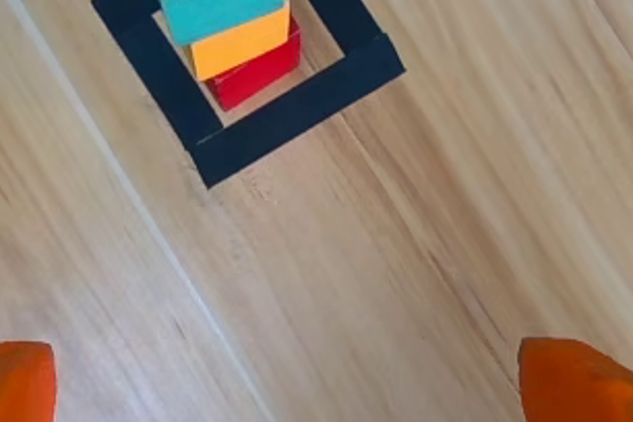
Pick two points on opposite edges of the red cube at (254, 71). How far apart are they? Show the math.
True size ≈ 4.2 cm
Edges: (218, 100), (298, 38)
Apparent size = √((298 - 218)² + (100 - 38)²) = 101 px
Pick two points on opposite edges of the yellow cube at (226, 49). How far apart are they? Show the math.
True size ≈ 4.0 cm
Edges: (192, 67), (288, 18)
Apparent size = √((288 - 192)² + (67 - 18)²) = 108 px
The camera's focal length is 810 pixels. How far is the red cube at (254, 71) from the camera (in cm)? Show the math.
Distance from the camera = focal length × true size / apparent size = 810 × 4.2 / 101 = 33.7 cm
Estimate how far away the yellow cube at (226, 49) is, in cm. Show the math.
Distance from the camera = focal length × true size / apparent size = 810 × 4.0 / 108 = 30.0 cm
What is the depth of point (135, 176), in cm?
36.0
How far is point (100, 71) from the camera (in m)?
0.36
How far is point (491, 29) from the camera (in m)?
0.36
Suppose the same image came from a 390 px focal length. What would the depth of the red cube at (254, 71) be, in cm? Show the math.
Distance from the camera = focal length × true size / apparent size = 390 × 4.2 / 101 = 16.2 cm
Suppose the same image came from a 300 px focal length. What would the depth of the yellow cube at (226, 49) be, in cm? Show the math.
Distance from the camera = focal length × true size / apparent size = 300 × 4.0 / 108 = 11.1 cm
